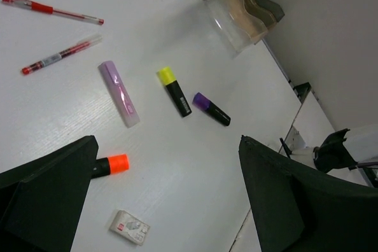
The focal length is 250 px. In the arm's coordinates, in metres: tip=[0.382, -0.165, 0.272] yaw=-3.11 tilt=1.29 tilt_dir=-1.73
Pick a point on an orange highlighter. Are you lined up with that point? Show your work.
Orange highlighter: pixel (114, 164)
Going straight down, the gripper lands at: (73, 179)
Offset right in the picture ≈ 0.054 m
Offset up in the picture ≈ 0.022 m
Picture right, in the arm's axes = (cos(yaw), sin(yaw)) = (cos(-3.11), sin(-3.11)) = (-1.000, -0.032)
Picture up, in the arm's axes = (-sin(yaw), cos(yaw)) = (0.032, -1.000)
Move = offset right * picture right + offset up * picture up = 0.054 * (-1.000, -0.032) + 0.022 * (0.032, -1.000) = (-0.053, -0.024) m
Target = tip + move = (0.382, -0.165) + (-0.053, -0.024) = (0.329, -0.189) m
Length of the move = sqrt((-0.053)^2 + (-0.024)^2) = 0.058 m
Lined up (within 0.02 m)? 0.058 >= 0.02, so no
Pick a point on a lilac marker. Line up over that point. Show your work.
Lilac marker: pixel (119, 94)
Going straight down, the gripper lands at: (73, 179)
Offset right in the picture ≈ 0.053 m
Offset up in the picture ≈ 0.140 m
Picture right, in the arm's axes = (cos(yaw), sin(yaw)) = (cos(-3.11), sin(-3.11)) = (-1.000, -0.032)
Picture up, in the arm's axes = (-sin(yaw), cos(yaw)) = (0.032, -1.000)
Move = offset right * picture right + offset up * picture up = 0.053 * (-1.000, -0.032) + 0.140 * (0.032, -1.000) = (-0.049, -0.142) m
Target = tip + move = (0.382, -0.165) + (-0.049, -0.142) = (0.333, -0.307) m
Length of the move = sqrt((-0.049)^2 + (-0.142)^2) = 0.150 m
Lined up before moving (within 0.02 m)? 0.150 >= 0.02, so no
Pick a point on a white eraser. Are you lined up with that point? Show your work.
White eraser: pixel (128, 228)
Going straight down, the gripper lands at: (73, 179)
Offset right in the picture ≈ 0.087 m
Offset up in the picture ≈ -0.069 m
Picture right, in the arm's axes = (cos(yaw), sin(yaw)) = (cos(-3.11), sin(-3.11)) = (-1.000, -0.032)
Picture up, in the arm's axes = (-sin(yaw), cos(yaw)) = (0.032, -1.000)
Move = offset right * picture right + offset up * picture up = 0.087 * (-1.000, -0.032) + (-0.069) * (0.032, -1.000) = (-0.089, 0.066) m
Target = tip + move = (0.382, -0.165) + (-0.089, 0.066) = (0.293, -0.099) m
Length of the move = sqrt((-0.089)^2 + 0.066^2) = 0.111 m
Lined up (within 0.02 m)? 0.111 >= 0.02, so no
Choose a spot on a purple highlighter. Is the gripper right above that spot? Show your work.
Purple highlighter: pixel (211, 108)
Going straight down, the gripper lands at: (73, 179)
Offset right in the picture ≈ 0.259 m
Offset up in the picture ≈ 0.155 m
Picture right, in the arm's axes = (cos(yaw), sin(yaw)) = (cos(-3.11), sin(-3.11)) = (-1.000, -0.032)
Picture up, in the arm's axes = (-sin(yaw), cos(yaw)) = (0.032, -1.000)
Move = offset right * picture right + offset up * picture up = 0.259 * (-1.000, -0.032) + 0.155 * (0.032, -1.000) = (-0.254, -0.163) m
Target = tip + move = (0.382, -0.165) + (-0.254, -0.163) = (0.128, -0.328) m
Length of the move = sqrt((-0.254)^2 + (-0.163)^2) = 0.302 m
Lined up (within 0.02 m)? 0.302 >= 0.02, so no
